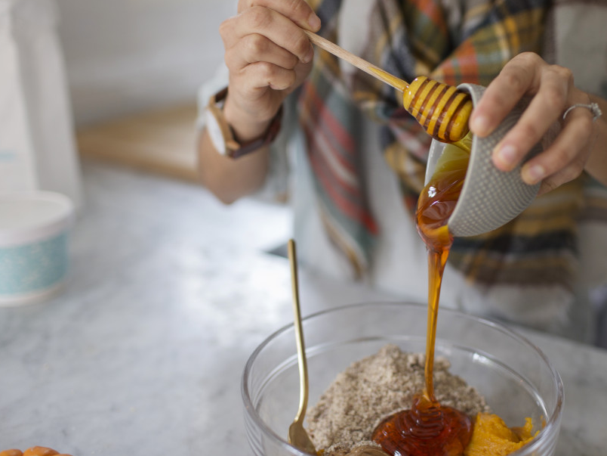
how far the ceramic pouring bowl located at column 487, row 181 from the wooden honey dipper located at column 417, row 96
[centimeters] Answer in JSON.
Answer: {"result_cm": 7.3}
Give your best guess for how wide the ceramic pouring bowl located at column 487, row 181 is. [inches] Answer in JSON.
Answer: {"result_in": 3.0}
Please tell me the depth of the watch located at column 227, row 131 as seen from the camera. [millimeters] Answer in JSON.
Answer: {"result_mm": 658}
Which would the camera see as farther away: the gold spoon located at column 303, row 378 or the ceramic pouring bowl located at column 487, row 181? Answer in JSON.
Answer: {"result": "gold spoon"}
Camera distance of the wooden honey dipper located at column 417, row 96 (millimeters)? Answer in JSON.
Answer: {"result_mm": 449}
